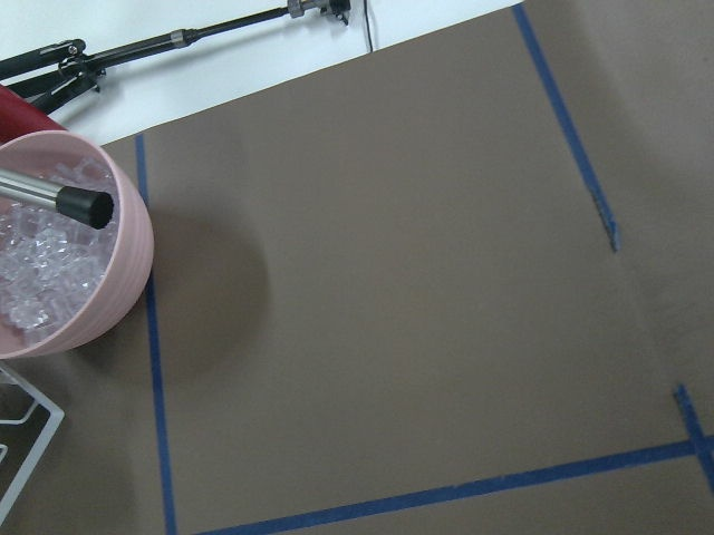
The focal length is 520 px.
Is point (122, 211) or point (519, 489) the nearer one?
point (519, 489)

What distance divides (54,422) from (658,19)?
24.57 inches

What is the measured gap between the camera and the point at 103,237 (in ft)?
1.441

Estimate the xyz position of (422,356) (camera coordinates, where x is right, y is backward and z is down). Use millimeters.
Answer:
(50, -404, 67)

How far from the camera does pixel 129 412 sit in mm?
453

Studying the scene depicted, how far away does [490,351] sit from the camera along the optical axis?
0.392 m

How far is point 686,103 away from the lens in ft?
1.323

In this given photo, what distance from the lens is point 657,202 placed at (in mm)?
390

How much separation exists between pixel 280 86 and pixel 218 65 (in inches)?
3.43

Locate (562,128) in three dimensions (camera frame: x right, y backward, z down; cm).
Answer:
(16.7, -42.3, -11.6)

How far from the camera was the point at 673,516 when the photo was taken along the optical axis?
33.8 centimetres

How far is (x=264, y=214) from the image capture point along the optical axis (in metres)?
0.471

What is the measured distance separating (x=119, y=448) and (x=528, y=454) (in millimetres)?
336

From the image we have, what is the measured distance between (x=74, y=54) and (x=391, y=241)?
42.7 cm

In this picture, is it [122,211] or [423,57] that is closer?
[122,211]

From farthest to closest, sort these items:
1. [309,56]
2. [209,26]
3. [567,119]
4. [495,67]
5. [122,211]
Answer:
1. [209,26]
2. [309,56]
3. [495,67]
4. [567,119]
5. [122,211]

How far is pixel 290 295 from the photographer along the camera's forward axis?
44.4 cm

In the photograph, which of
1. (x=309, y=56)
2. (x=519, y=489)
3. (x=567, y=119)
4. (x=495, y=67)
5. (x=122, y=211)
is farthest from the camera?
(x=309, y=56)

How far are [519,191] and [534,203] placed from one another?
0.63 inches

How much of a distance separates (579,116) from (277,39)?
305mm

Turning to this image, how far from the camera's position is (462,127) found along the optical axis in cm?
44.5

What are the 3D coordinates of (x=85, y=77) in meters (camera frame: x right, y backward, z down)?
(-0.297, -0.564, -0.211)

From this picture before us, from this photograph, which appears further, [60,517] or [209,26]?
[209,26]
